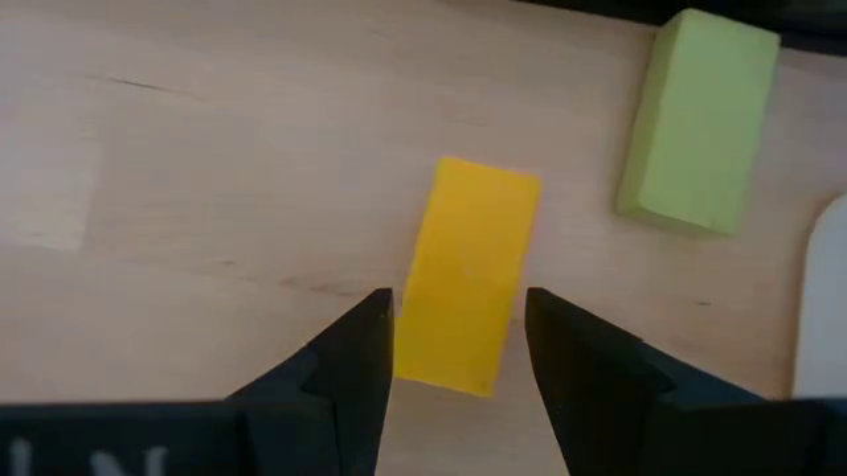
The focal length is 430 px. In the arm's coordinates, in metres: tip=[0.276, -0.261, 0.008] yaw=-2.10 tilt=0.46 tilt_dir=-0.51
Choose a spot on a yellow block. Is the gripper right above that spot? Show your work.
Yellow block: at (466, 270)
Going straight down, the gripper lands at: (460, 310)
Gap right in the picture ≈ 0.001 m
Gap up in the picture ≈ 0.011 m
Picture right, in the arm's axes = (cos(yaw), sin(yaw)) = (cos(-2.10), sin(-2.10)) = (-0.505, -0.863)
Picture up, in the arm's axes = (-sin(yaw), cos(yaw)) = (0.863, -0.505)
Move = gap right × picture right + gap up × picture up = 0.001 × (-0.505, -0.863) + 0.011 × (0.863, -0.505) = (0.009, -0.006) m
Goal = tip + move = (0.276, -0.261) + (0.009, -0.006) = (0.285, -0.267) m
Distance to move = √(0.009² + (-0.006)²) = 0.011 m
Lined up (within 0.02 m)? 0.011 < 0.02, so yes
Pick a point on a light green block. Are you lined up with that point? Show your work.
Light green block: at (699, 119)
Going straight down, the gripper lands at: (460, 310)
Gap right in the picture ≈ 0.072 m
Gap up in the picture ≈ 0.056 m
Picture right, in the arm's axes = (cos(yaw), sin(yaw)) = (cos(-2.10), sin(-2.10)) = (-0.505, -0.863)
Picture up, in the arm's axes = (-sin(yaw), cos(yaw)) = (0.863, -0.505)
Move = gap right × picture right + gap up × picture up = 0.072 × (-0.505, -0.863) + 0.056 × (0.863, -0.505) = (0.012, -0.090) m
Goal = tip + move = (0.276, -0.261) + (0.012, -0.090) = (0.288, -0.351) m
Distance to move = √(0.012² + (-0.090)²) = 0.091 m
Lined up (within 0.02 m)? 0.091 ≥ 0.02, so no
